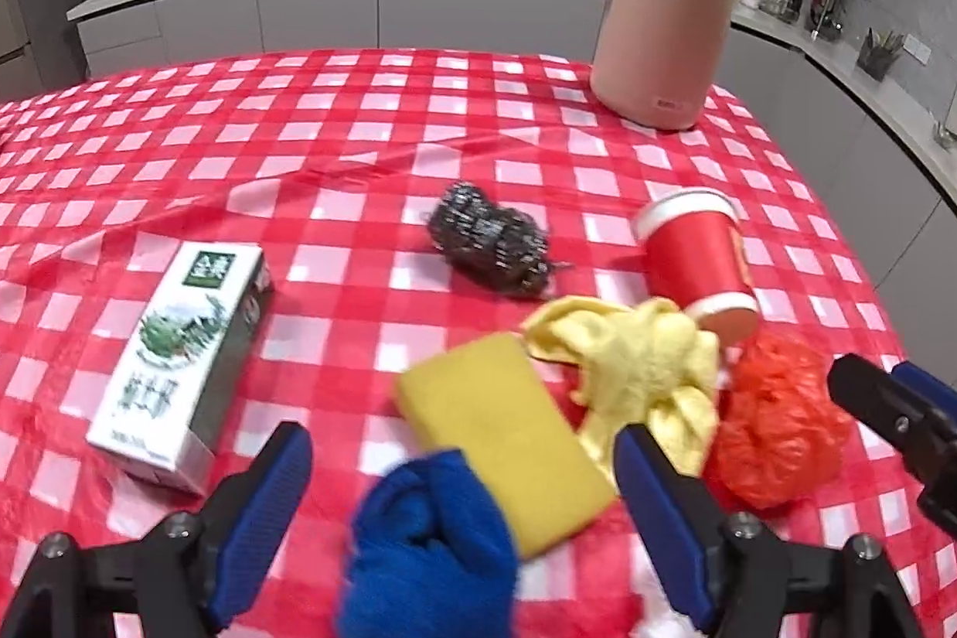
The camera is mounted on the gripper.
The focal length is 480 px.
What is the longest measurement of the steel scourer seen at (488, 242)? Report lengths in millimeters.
75 millimeters.

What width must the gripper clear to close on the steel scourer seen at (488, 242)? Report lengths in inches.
1.9 inches.

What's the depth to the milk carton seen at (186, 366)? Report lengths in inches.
7.3 inches.

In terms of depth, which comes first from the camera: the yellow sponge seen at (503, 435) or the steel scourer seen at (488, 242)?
The yellow sponge.

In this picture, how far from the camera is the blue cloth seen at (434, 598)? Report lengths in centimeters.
13.7 centimeters.

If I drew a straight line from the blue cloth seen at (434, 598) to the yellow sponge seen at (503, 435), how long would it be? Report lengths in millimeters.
76 millimeters.

